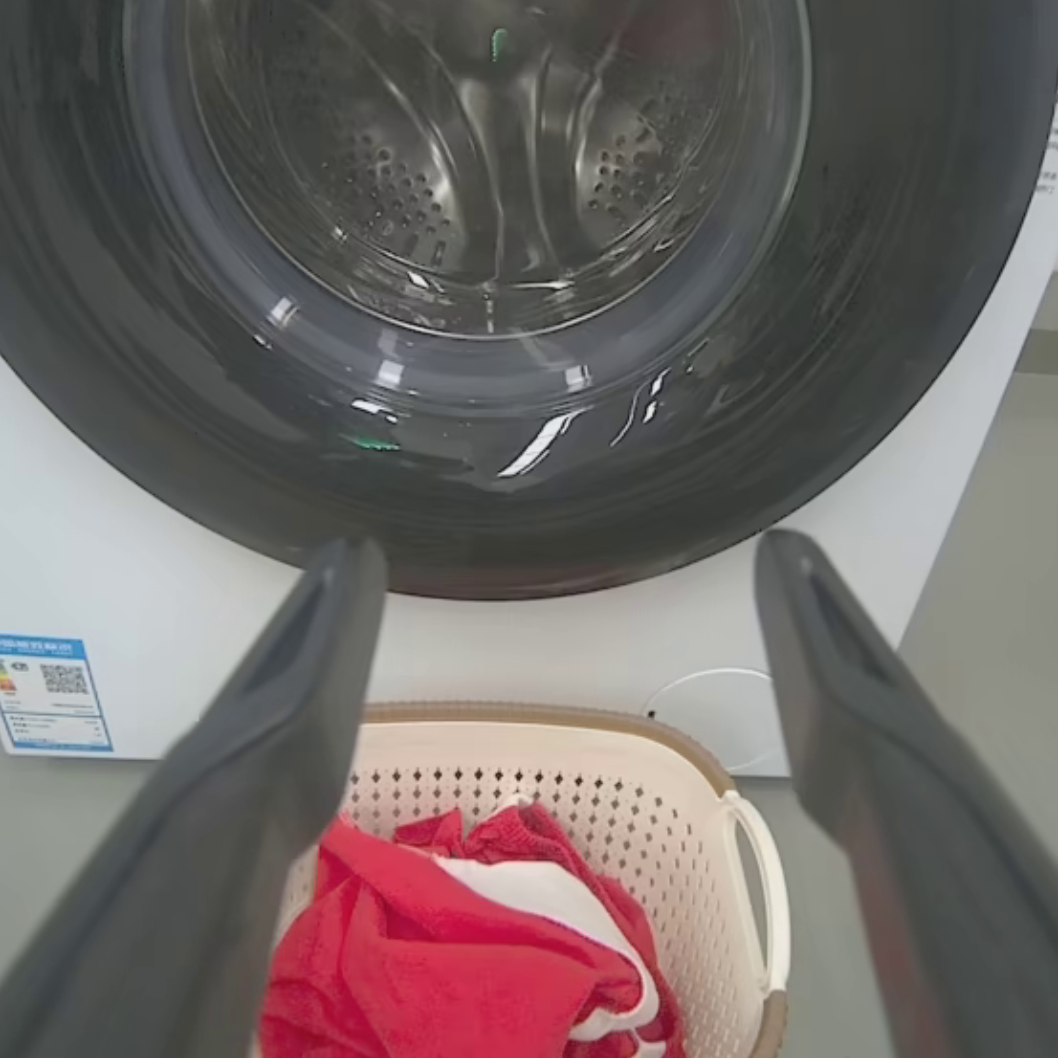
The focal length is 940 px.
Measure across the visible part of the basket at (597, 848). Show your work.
Real size: about 22.1 cm
Endpoints: (441, 704), (784, 1021)
Size in the image = sqrt((784 - 441)^2 + (1021 - 704)^2) = 467 px
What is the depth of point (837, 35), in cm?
35.2
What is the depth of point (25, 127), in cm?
35.2
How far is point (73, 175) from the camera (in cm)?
36.8
